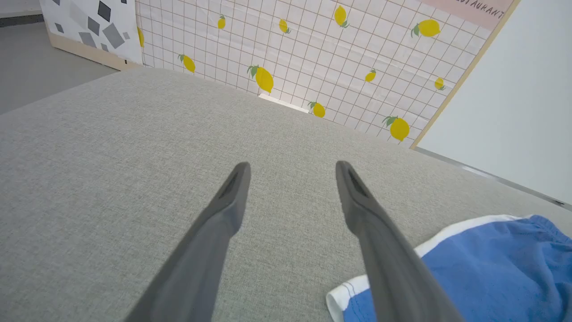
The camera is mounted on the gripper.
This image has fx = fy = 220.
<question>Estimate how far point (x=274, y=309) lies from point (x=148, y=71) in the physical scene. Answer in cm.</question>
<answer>43.9cm</answer>
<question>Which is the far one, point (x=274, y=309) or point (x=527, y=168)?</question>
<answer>point (x=527, y=168)</answer>
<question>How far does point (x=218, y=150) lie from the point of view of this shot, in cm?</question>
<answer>25.4cm</answer>
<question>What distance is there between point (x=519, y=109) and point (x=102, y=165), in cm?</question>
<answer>139.4cm</answer>
